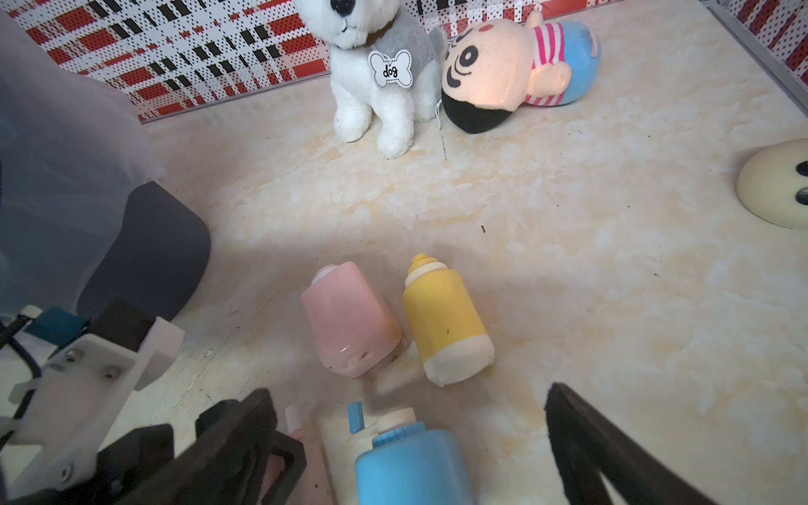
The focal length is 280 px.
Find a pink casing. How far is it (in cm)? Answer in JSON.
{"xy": [354, 327], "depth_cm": 20.5}
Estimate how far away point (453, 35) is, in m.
0.523
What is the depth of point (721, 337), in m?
0.210
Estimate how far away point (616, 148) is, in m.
0.308
